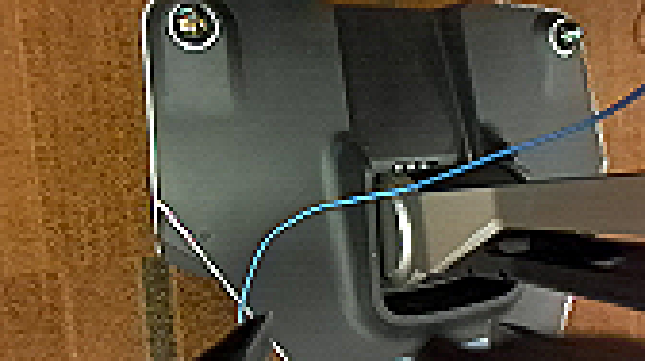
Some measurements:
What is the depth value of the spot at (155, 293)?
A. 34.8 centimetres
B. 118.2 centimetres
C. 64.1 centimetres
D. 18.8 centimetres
C
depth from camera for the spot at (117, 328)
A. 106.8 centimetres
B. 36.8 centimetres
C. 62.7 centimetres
C
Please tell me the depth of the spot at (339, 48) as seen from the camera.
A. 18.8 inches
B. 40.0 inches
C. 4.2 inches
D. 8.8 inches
A
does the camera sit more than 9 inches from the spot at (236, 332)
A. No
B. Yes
A
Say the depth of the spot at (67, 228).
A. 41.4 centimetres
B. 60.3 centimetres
B
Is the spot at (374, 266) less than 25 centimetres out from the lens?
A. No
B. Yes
A
